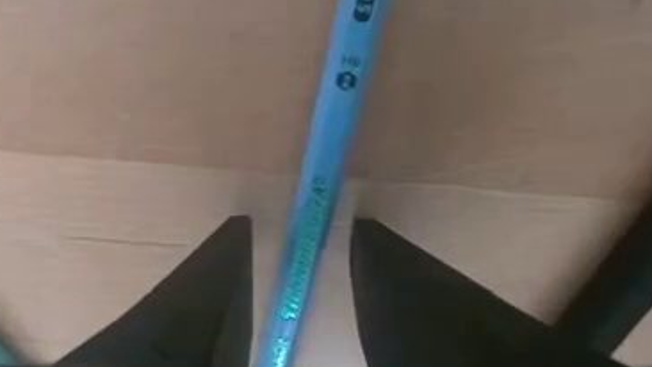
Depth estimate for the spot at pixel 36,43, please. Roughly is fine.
4 inches
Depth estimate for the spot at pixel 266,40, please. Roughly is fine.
4 inches
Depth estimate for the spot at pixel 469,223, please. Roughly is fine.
4 inches
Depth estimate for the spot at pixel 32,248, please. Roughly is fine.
5 inches
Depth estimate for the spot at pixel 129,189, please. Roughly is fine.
4 inches
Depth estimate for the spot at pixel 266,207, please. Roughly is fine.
4 inches
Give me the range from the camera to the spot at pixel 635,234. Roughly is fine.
4 inches
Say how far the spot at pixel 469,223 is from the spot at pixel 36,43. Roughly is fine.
3 inches
